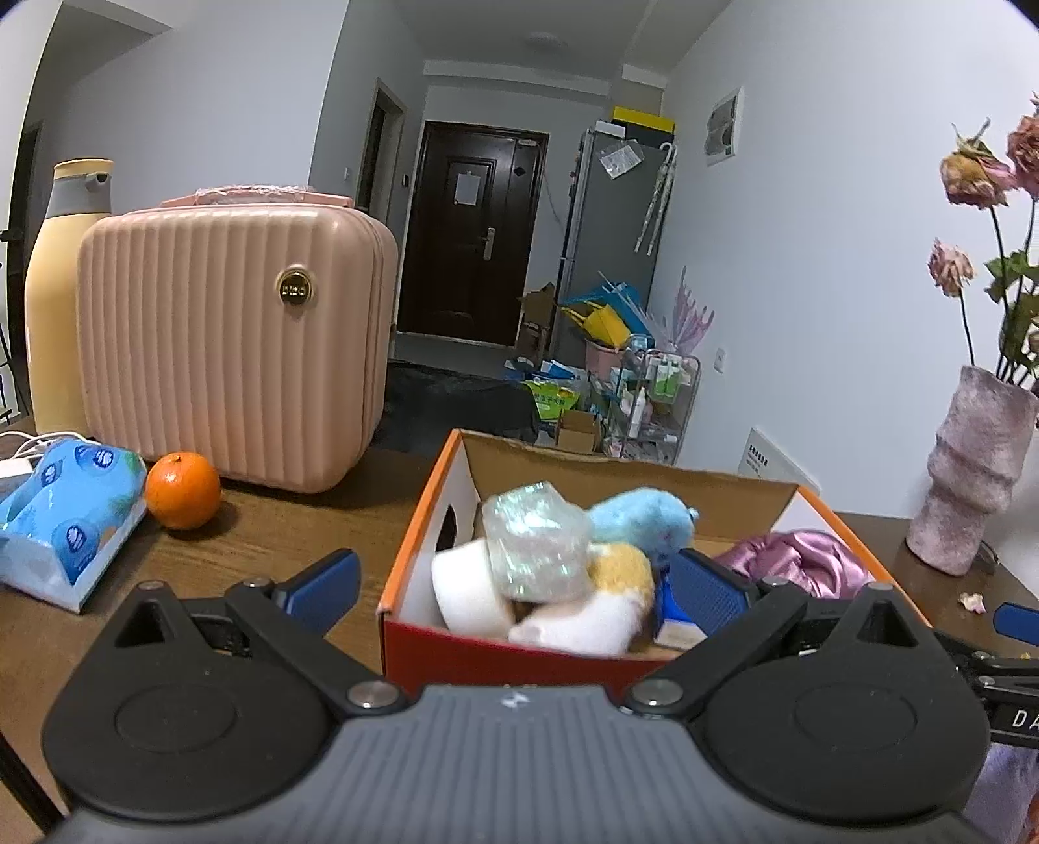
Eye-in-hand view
Query: Figure out whether the orange or the cardboard box located at (578, 432) is nearer the camera.
Result: orange
Query: In the real world, how wide is the crinkly plastic bag located at (539, 534) (inches)? A rough figure will do. Number only.
Result: 2
Query: Measure the straight-line distance from the pink ribbed suitcase located at (236, 329) to the orange located at (182, 487). Answer in inches. A rough figure will do. Number only.
Result: 5
Query: In this image, is the fluffy light-blue plush toy narrower than 3 inches?
Result: Yes.
